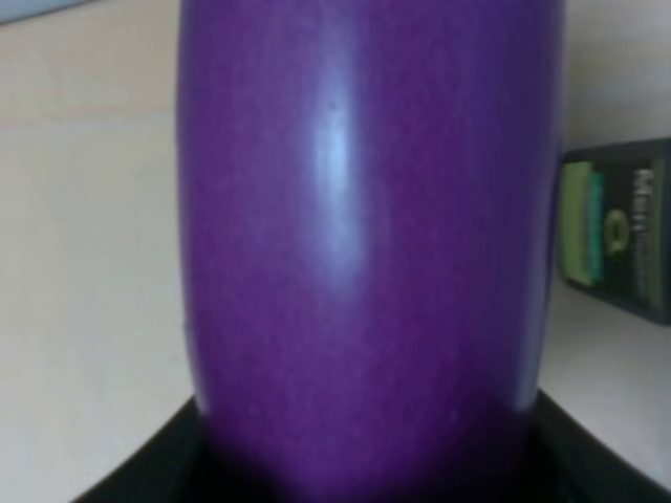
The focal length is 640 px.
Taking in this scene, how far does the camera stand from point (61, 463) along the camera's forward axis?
31.4 centimetres

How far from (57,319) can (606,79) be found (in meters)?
0.28

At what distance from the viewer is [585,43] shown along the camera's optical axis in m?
0.29

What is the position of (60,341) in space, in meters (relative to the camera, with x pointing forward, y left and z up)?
(0.308, 0.132, -0.044)

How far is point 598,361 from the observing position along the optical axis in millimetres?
315

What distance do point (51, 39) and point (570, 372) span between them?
29.1 cm

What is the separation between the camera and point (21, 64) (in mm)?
294

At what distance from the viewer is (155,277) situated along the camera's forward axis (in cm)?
30.6

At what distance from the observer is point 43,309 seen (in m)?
0.31

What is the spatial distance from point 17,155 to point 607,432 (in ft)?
1.03

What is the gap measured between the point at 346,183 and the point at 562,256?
10.07 inches

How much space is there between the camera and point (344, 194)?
2.78 inches

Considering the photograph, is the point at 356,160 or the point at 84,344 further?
the point at 84,344

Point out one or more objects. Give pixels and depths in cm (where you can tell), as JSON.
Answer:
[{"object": "dark bottle", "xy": [619, 232]}, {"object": "glossy purple skin", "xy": [367, 253], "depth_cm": 7.1}]

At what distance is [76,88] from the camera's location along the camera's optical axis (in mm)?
296

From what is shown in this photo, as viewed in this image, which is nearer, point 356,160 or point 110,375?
point 356,160

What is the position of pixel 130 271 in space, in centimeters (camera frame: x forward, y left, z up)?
(30.5, 9.7, -1.1)

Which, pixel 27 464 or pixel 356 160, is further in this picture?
pixel 27 464
